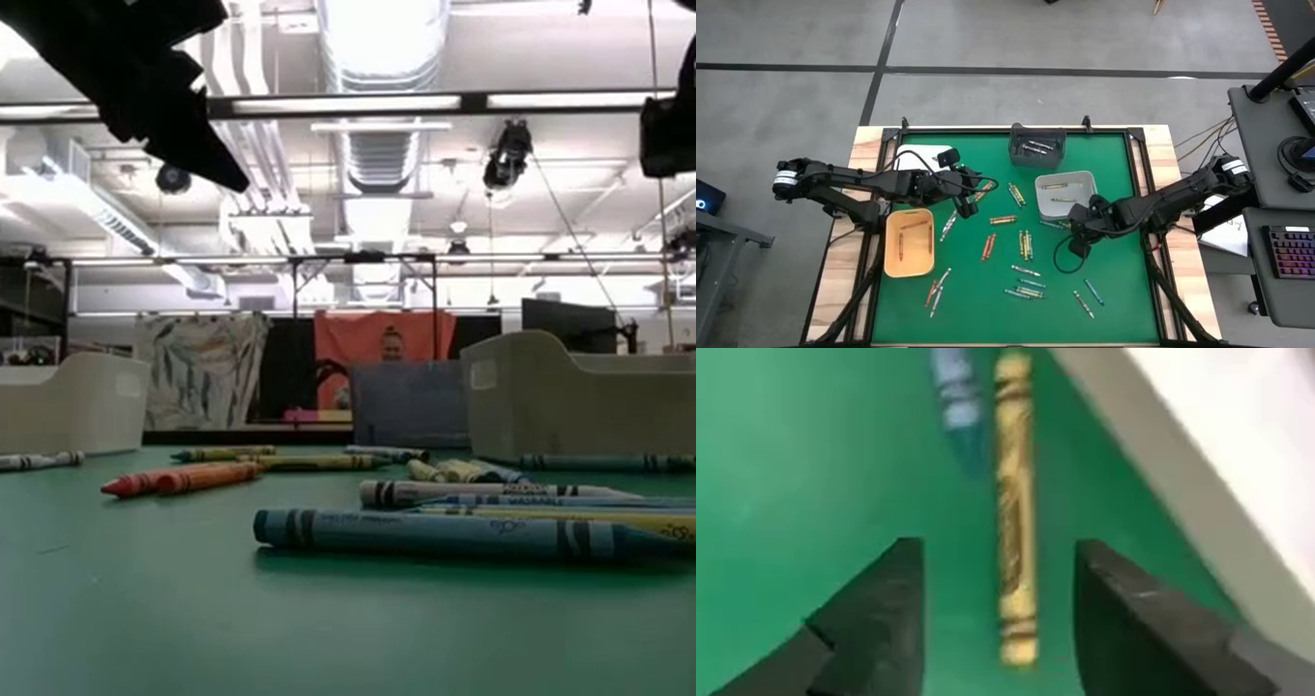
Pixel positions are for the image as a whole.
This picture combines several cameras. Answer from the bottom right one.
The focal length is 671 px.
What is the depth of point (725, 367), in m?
0.174
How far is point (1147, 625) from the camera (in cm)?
7.6
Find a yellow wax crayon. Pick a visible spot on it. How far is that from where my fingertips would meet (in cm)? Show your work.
Where the fingertips would meet: pixel (1013, 574), depth ≈ 10.9 cm
Yellow wax crayon: pixel (1013, 505), depth ≈ 17.0 cm
Ahead = object depth - fingertip depth = 17.0 - 10.9 = 6.1 cm
Right of the fingertips ≈ 0.6 cm
Down from the fingertips ≈ -0.7 cm
Distance = sqrt(ahead^2 + right^2 + down^2) = sqrt(6.1^2 + 0.6^2 + (-0.7)^2) = 6.2 cm
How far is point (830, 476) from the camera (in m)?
0.173
